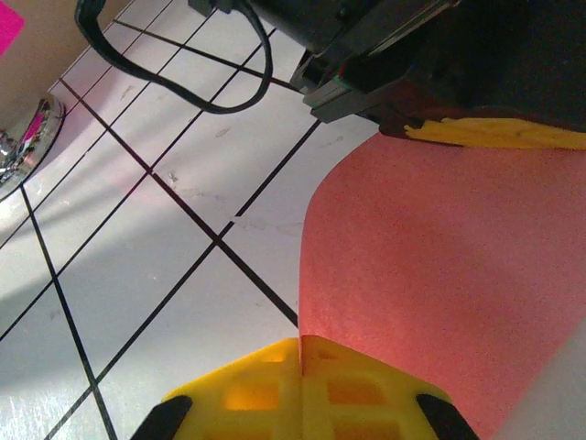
From where the camera sits, does point 265,416 lie nearer than point 385,331?
yes
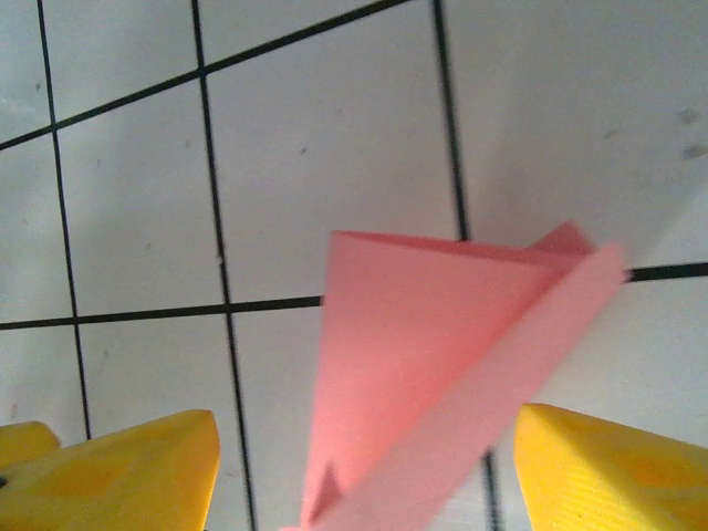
From where the camera sits, does point 43,85 lie nearer than point 301,277?
no
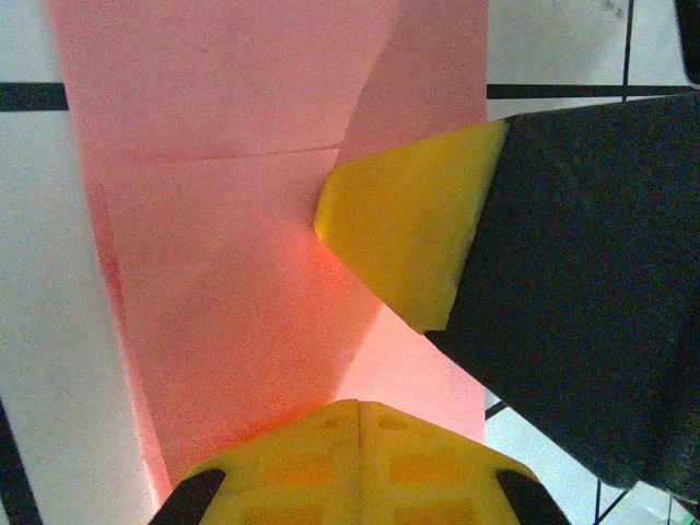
From where the camera sits, does point 523,266 lie nearer than point 263,74?
yes
